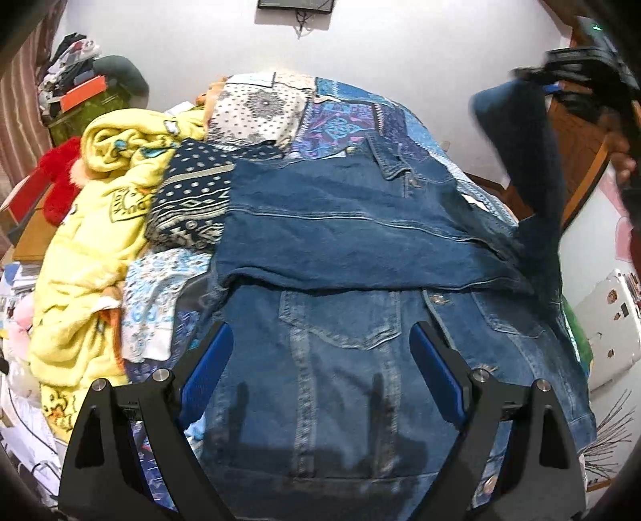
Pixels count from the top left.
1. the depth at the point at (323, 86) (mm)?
Roughly 625 mm.
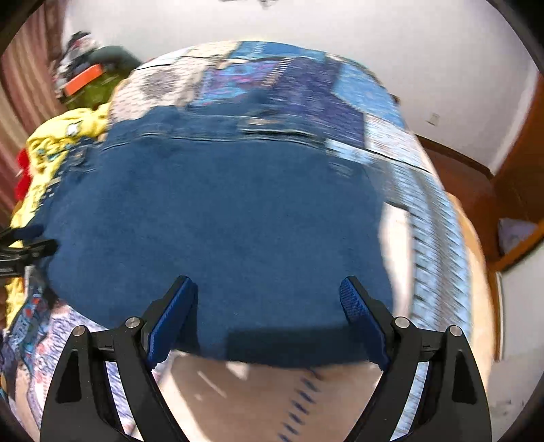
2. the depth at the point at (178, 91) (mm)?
Roughly 388 mm.
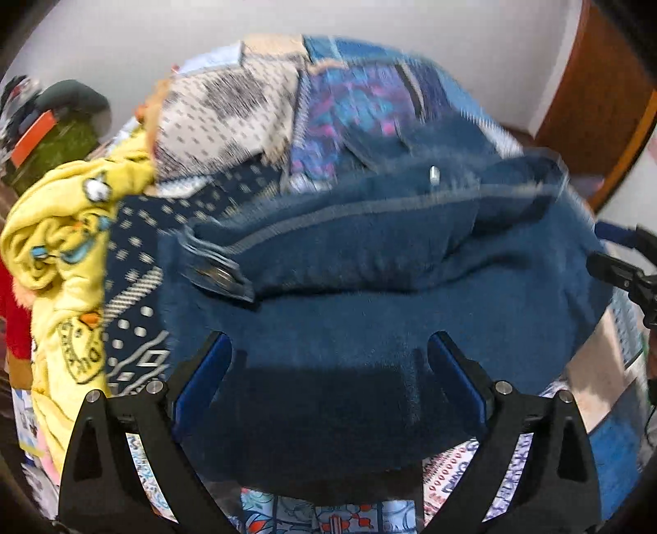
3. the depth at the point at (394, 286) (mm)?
Roughly 141 mm.
